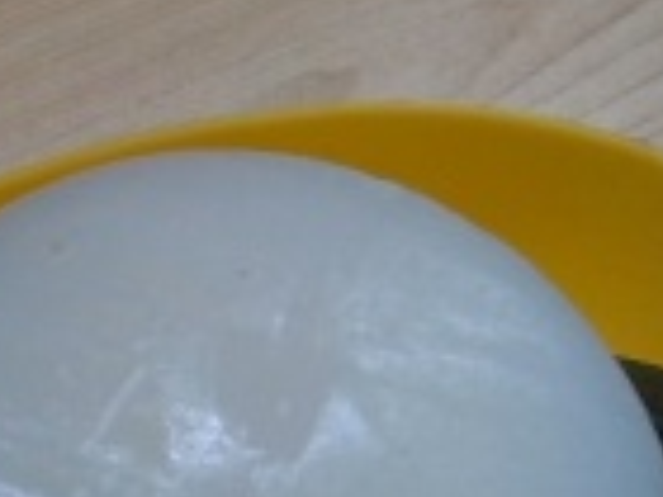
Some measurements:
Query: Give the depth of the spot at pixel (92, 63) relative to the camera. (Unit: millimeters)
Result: 167 mm.
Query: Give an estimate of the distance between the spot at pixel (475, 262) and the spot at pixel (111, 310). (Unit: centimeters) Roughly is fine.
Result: 3 cm.
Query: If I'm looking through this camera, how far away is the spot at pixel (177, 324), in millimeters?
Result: 72 mm.
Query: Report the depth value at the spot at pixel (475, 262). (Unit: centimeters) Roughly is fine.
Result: 8 cm.
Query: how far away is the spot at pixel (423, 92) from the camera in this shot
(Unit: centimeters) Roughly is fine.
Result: 18 cm.
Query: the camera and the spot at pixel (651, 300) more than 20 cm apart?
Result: No.
